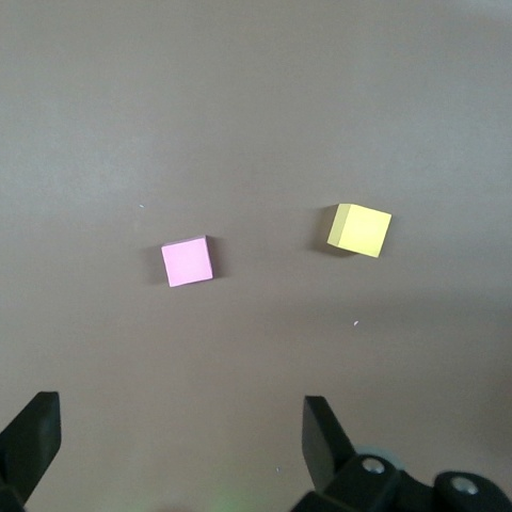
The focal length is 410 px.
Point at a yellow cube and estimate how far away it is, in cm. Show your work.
Pixel: (362, 229)
Endpoints: (332, 222), (384, 236)
Apparent span = √((384 − 332)² + (236 − 222)²) = 54 px
Real span ≈ 7.4 cm
Depth = focal length × real span ÷ apparent span = 410 × 7.4 ÷ 54 = 56.2 cm
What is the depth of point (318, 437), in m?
0.13
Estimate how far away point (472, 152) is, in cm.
62.2
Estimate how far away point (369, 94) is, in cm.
61.1
